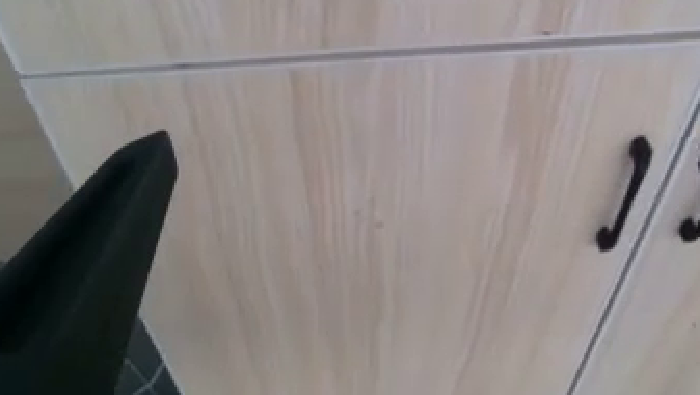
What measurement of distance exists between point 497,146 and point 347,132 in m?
0.123

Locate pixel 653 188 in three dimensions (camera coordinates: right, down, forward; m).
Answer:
(0.267, -0.008, 0.586)

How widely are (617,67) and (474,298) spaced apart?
1.041 ft

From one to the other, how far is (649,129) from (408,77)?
216 millimetres

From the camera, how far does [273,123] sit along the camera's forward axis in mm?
499

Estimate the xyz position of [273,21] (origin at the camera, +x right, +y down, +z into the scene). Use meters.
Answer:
(-0.046, -0.108, 0.424)

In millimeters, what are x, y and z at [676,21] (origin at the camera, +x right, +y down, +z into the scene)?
(225, -121, 456)

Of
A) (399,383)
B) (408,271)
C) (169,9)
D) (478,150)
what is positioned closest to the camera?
(169,9)

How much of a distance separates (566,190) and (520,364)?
1.099 ft

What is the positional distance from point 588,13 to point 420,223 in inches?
9.58

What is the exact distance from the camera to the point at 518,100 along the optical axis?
1.651 ft

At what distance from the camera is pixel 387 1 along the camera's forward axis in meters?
0.419

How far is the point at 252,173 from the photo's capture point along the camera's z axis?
1.783ft

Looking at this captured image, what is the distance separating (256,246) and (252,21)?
0.249m

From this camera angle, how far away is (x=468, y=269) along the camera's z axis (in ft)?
2.230

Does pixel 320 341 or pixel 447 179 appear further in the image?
pixel 320 341

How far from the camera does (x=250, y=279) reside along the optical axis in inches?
25.78

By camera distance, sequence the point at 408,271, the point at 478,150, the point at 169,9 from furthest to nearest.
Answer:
the point at 408,271 → the point at 478,150 → the point at 169,9

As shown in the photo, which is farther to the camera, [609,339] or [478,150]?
[609,339]

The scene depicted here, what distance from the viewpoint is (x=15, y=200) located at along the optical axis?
3.917ft

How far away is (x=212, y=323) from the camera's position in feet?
2.282

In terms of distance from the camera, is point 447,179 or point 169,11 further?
point 447,179

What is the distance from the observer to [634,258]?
65.4 cm
